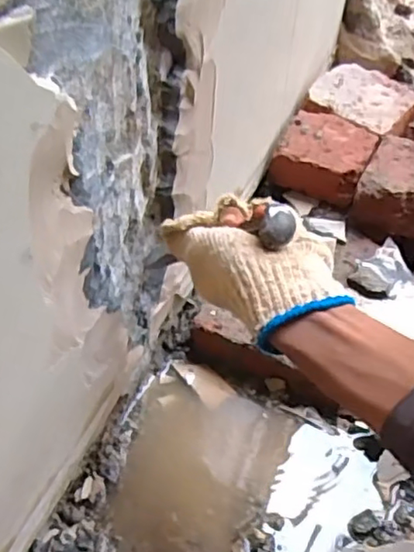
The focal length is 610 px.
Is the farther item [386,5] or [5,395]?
[386,5]

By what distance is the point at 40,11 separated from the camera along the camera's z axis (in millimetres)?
290

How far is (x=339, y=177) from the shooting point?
688 mm

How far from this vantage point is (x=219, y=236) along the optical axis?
1.262 feet

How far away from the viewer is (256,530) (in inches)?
19.15

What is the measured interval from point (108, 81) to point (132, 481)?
32.7 centimetres

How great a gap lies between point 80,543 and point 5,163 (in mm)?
318

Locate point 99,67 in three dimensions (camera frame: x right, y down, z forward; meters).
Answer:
(-0.060, -0.117, 0.352)

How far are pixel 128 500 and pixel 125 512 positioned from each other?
0.011m

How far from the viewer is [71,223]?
1.155 feet

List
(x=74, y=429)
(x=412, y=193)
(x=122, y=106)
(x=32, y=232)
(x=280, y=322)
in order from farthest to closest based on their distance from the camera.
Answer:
(x=412, y=193)
(x=74, y=429)
(x=122, y=106)
(x=280, y=322)
(x=32, y=232)

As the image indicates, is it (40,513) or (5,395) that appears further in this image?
(40,513)

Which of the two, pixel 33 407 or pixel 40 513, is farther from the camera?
pixel 40 513

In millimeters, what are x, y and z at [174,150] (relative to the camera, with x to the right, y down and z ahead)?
(-24, -94, 466)

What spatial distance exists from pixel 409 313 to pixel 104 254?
1.087 feet

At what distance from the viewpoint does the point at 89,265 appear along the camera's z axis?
1.297ft

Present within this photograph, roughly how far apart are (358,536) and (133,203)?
12.56 inches

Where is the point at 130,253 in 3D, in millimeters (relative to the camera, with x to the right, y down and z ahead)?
(-60, -17, 484)

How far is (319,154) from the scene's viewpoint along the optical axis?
694 mm

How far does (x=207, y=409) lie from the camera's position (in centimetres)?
57.4

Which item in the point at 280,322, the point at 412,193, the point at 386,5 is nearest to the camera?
the point at 280,322

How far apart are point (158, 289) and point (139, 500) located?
179 mm

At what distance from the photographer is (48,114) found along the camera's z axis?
0.951 feet
